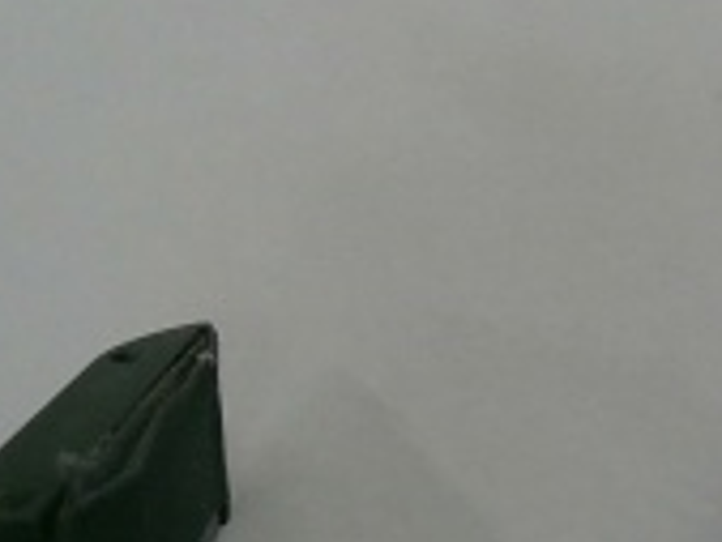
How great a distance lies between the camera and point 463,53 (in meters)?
0.14

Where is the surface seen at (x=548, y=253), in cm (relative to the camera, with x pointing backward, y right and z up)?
(-12.2, 2.5, 0.2)

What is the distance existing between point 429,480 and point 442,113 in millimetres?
56

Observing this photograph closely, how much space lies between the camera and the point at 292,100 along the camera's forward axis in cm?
14.2

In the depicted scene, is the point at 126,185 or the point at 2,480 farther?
the point at 126,185

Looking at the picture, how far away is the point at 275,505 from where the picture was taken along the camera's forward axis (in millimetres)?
107

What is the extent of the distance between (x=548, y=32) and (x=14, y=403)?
93 millimetres

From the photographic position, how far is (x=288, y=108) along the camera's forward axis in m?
0.14

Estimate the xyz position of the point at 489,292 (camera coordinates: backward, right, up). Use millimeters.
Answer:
(-119, 17, -3)

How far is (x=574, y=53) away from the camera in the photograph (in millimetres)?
141

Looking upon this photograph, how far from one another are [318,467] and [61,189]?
5.7 centimetres

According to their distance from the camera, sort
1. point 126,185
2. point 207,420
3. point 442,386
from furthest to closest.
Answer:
point 126,185 > point 442,386 > point 207,420

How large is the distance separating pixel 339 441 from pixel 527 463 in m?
0.02

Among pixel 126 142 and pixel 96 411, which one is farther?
pixel 126 142

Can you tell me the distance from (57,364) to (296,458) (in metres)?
0.03

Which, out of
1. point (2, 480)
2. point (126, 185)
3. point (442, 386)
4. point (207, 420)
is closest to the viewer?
point (2, 480)

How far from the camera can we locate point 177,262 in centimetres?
12.8

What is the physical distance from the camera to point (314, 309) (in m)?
0.12

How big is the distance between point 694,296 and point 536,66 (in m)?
0.04

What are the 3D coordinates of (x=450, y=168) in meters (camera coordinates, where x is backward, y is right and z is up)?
(-0.131, 0.013, 0.014)

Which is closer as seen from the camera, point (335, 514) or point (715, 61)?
point (335, 514)

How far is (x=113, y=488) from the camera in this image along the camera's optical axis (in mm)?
68

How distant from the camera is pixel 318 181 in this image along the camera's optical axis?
5.22 inches
